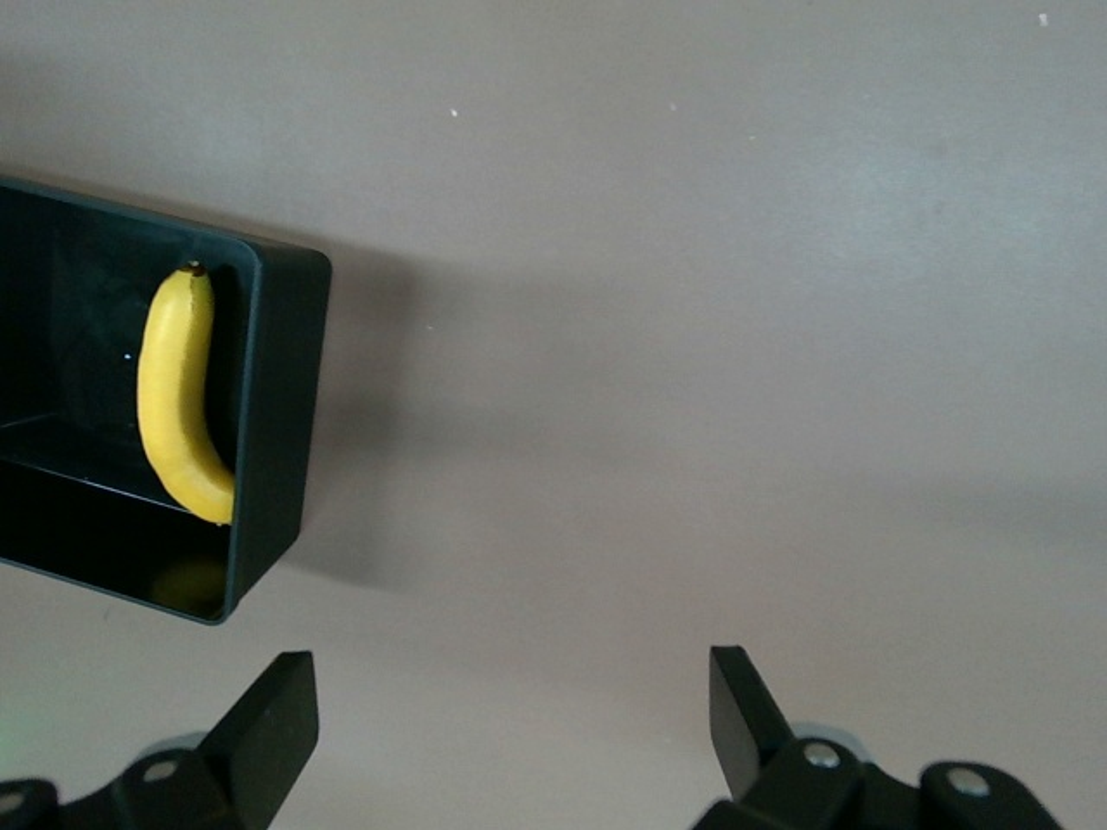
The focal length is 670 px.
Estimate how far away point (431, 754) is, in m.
0.54
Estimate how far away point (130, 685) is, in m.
0.57
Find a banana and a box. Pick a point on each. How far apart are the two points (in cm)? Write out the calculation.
Banana: pixel (179, 448), depth ~ 45.8 cm
Box: pixel (90, 517), depth ~ 48.3 cm
Gap across the image ~ 9.5 cm
Depth gap = 48.3 - 45.8 = 2.5 cm
Distance = sqrt(gap across the image**2 + depth gap**2) = sqrt(9.5**2 + 2.5**2) = 9.8 cm
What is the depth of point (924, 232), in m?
0.39
